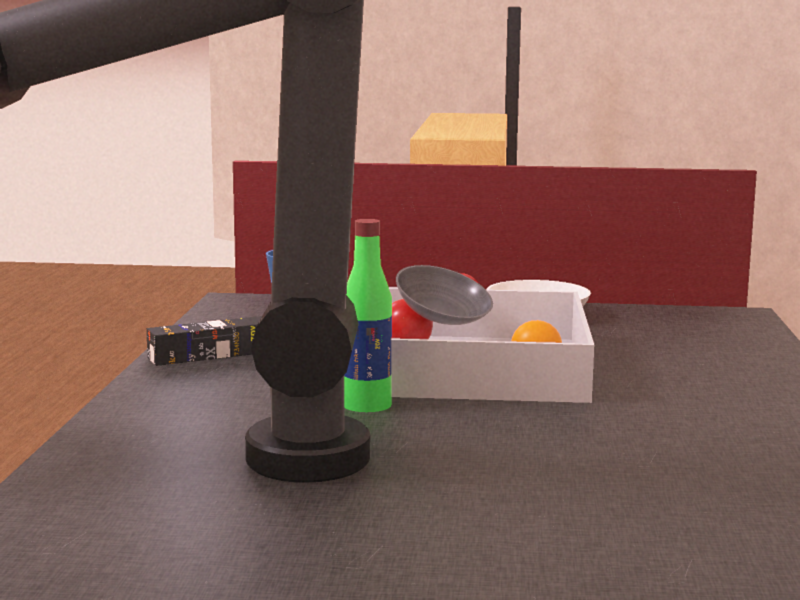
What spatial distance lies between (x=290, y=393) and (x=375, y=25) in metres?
5.182

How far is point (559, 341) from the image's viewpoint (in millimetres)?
1644

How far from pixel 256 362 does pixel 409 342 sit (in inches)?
12.93

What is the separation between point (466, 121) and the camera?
340.9cm

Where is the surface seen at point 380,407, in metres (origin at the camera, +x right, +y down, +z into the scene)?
(-0.024, 0.131, 1.503)

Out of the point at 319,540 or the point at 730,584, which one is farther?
the point at 319,540

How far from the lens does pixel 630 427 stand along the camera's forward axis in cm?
145.1

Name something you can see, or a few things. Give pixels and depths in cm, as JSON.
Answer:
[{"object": "bowl", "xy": [443, 295], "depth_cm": 177.2}, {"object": "bottle", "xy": [372, 327], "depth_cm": 147.6}]

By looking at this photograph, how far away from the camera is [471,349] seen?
1538 mm

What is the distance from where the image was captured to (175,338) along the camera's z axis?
169.1 cm

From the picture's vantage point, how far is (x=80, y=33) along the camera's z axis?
120.7cm

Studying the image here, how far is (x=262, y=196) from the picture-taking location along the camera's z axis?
235.1 cm

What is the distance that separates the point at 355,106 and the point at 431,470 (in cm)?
39.1

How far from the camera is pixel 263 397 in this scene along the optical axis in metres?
1.554

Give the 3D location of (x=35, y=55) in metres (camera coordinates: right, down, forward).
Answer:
(-0.361, -0.242, 1.217)

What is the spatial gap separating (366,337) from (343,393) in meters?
0.174

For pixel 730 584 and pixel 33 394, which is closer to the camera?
pixel 730 584

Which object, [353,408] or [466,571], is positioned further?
[353,408]
